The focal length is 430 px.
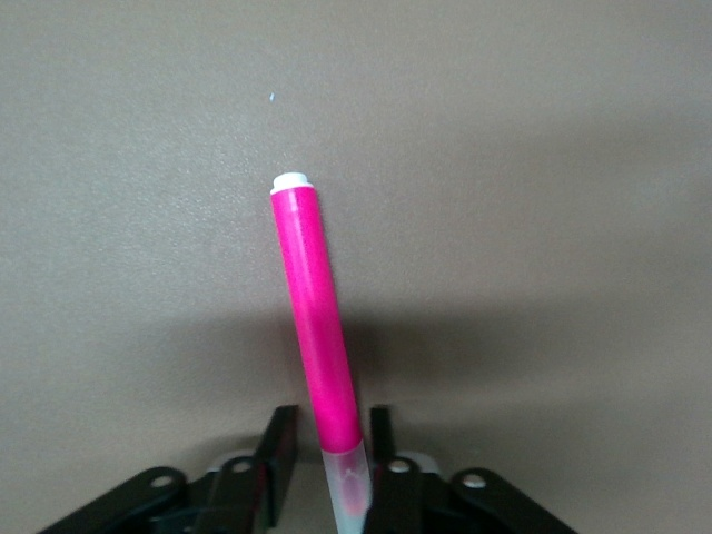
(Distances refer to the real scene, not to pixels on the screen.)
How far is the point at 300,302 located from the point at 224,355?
0.03 meters

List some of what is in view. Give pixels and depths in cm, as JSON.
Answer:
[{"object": "pink marker", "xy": [314, 302], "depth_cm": 14.0}]

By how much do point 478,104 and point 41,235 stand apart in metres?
0.15

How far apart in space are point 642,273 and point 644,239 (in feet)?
0.04

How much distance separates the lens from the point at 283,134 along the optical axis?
0.480ft

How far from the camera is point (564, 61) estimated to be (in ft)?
0.52

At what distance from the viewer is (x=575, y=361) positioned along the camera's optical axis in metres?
0.17

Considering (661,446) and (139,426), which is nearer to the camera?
(139,426)

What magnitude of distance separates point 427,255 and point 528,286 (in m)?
0.04

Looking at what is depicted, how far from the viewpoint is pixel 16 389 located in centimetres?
13.7

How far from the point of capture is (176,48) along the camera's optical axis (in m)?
0.14

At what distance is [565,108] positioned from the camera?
0.16 m

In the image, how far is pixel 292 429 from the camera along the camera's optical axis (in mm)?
150

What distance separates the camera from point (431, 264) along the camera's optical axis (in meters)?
0.15

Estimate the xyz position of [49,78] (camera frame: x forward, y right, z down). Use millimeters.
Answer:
(135, -98, -61)

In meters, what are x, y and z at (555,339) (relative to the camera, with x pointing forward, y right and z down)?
(0.164, 0.075, 0.026)
